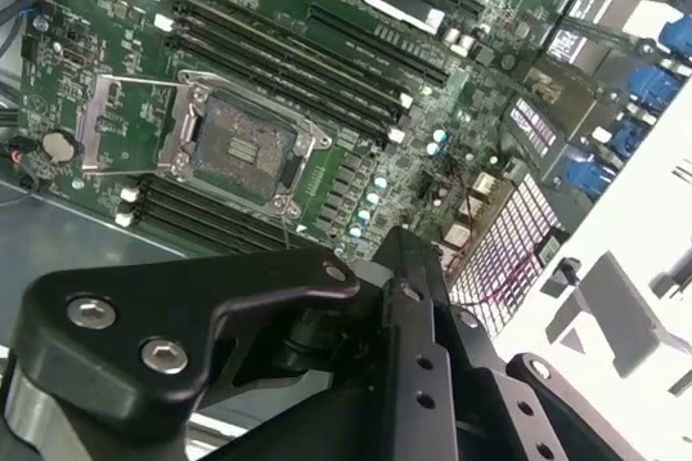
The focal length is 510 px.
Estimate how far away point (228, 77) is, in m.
0.316
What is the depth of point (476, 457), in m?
0.088
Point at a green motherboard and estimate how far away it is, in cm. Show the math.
Position in the image: (221, 115)
Edges: (21, 122), (500, 122)
Size in the image = 500 − 21 = 479 px
Real size ≈ 31.7 cm
Depth = focal length × real size ÷ size in the image = 510 × 31.7 ÷ 479 = 33.8 cm
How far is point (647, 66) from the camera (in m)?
0.202
